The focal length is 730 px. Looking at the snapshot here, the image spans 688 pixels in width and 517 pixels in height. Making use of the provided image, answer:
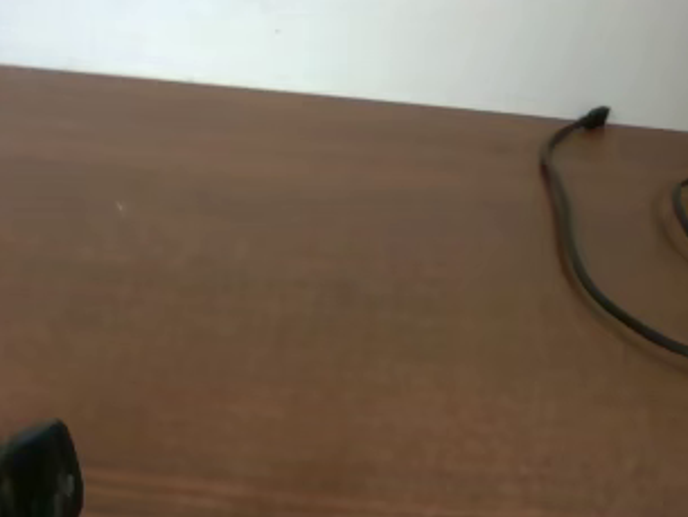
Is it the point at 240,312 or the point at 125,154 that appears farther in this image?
the point at 125,154

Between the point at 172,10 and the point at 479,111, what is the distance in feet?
0.853

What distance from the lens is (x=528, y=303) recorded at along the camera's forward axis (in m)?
0.397

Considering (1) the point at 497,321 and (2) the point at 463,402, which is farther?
(1) the point at 497,321

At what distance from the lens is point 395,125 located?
577mm

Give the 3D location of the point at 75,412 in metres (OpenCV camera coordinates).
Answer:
(-0.110, 0.063, 0.326)

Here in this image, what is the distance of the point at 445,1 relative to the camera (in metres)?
0.560

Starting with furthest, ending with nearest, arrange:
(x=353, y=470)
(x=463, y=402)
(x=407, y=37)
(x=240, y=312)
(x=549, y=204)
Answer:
(x=407, y=37)
(x=549, y=204)
(x=240, y=312)
(x=463, y=402)
(x=353, y=470)

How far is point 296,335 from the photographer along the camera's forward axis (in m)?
0.370

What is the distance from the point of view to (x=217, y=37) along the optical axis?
0.595 meters

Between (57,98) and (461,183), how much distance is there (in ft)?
1.030

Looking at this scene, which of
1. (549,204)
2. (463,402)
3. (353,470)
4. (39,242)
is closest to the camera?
(353,470)

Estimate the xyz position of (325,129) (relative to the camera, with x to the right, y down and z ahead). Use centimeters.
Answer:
(-1.2, -9.9, 56.2)

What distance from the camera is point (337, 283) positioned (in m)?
0.404

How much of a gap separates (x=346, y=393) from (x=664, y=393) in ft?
0.502

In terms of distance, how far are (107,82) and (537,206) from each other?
0.360 metres

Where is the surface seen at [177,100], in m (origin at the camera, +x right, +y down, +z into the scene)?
(-0.128, -0.124, 0.589)

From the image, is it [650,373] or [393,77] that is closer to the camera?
[650,373]

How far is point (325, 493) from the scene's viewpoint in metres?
0.294

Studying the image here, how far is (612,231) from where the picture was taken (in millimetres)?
461

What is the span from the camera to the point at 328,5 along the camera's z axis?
572 mm

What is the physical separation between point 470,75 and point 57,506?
546mm

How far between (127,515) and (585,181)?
0.373m
